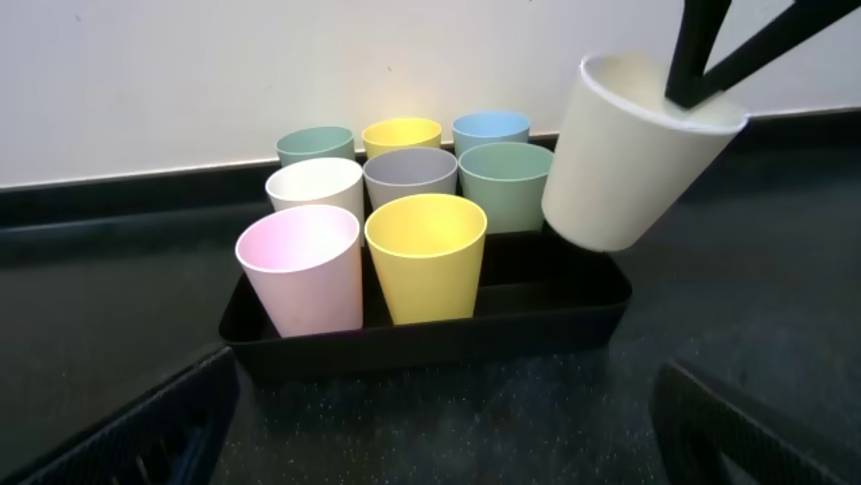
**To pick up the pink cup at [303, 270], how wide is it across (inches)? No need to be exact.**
around 3 in

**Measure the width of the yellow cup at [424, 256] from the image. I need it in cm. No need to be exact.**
around 6 cm

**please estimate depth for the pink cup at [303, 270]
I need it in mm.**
around 234 mm

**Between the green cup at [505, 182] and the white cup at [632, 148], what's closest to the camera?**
the white cup

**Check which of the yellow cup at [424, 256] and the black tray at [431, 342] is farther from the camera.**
the black tray

